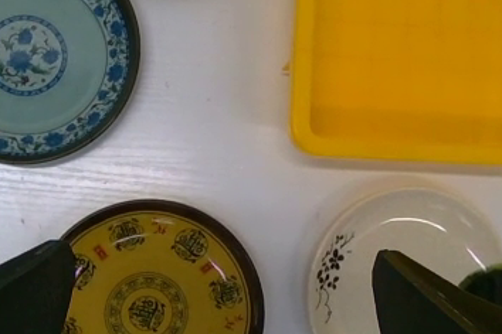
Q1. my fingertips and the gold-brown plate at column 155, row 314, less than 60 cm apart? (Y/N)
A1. Y.

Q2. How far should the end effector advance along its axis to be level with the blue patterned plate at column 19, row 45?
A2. 22.7 cm.

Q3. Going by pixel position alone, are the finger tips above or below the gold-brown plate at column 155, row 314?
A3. Above.

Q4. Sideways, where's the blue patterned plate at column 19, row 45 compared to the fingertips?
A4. 14.4 cm to the left.

